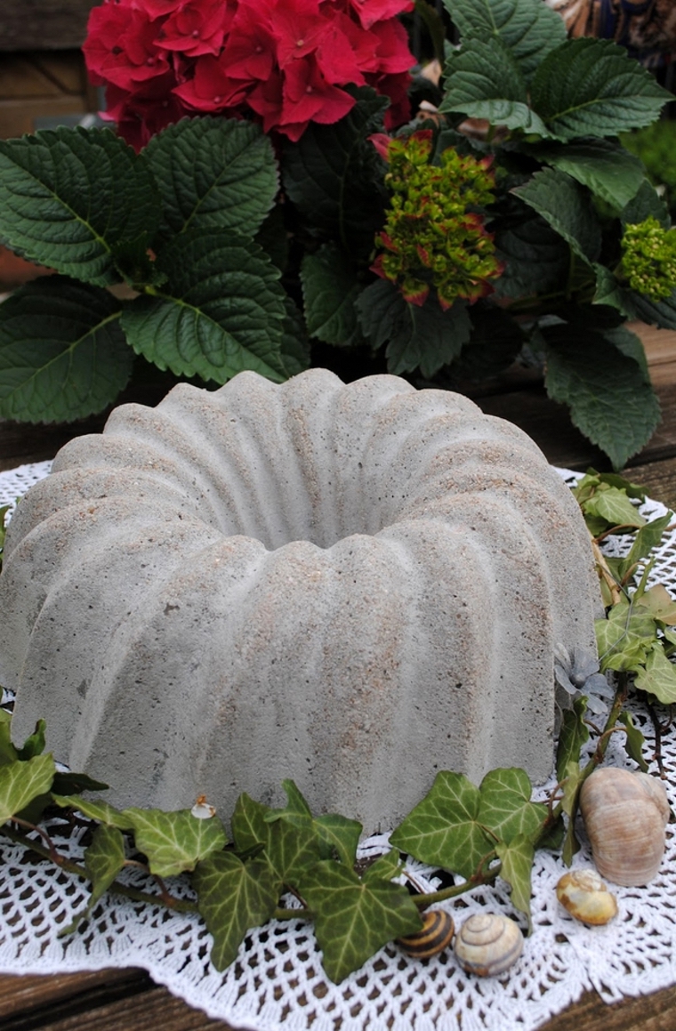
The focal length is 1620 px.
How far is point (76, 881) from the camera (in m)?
0.542
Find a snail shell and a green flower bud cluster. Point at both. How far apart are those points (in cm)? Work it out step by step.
Snail shell: at (624, 824), depth ≈ 53.0 cm
Green flower bud cluster: at (436, 222), depth ≈ 78.2 cm
Difference in the image plane ≈ 24.7 cm
Depth difference = 78.2 - 53.0 = 25.2 cm
Distance = sqrt(difference in the image plane^2 + depth difference^2) = sqrt(24.7^2 + 25.2^2) = 35.3 cm
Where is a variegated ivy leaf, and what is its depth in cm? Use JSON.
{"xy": [356, 914], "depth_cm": 50.2}
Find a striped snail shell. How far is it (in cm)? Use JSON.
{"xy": [488, 944], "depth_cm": 50.2}
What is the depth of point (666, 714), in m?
0.616
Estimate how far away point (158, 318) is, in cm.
81.9
